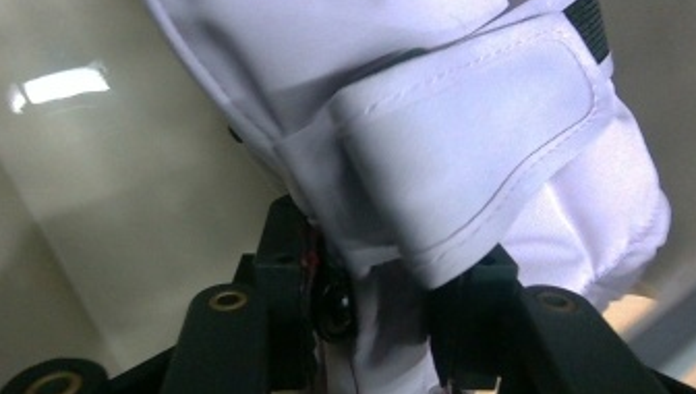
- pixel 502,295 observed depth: 3.0 in
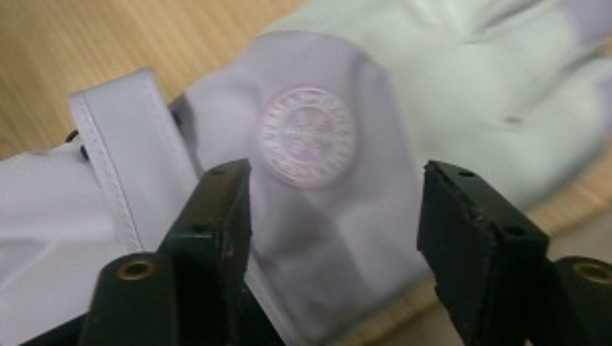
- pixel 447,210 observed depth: 3.3 in
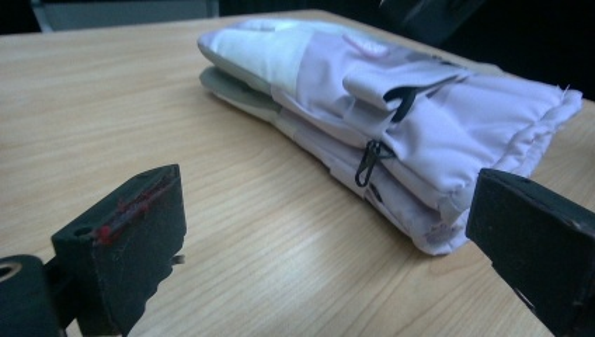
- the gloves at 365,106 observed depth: 6.3 in
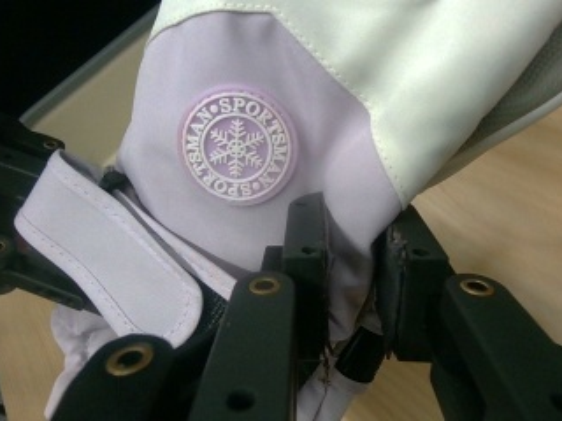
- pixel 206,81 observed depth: 3.6 in
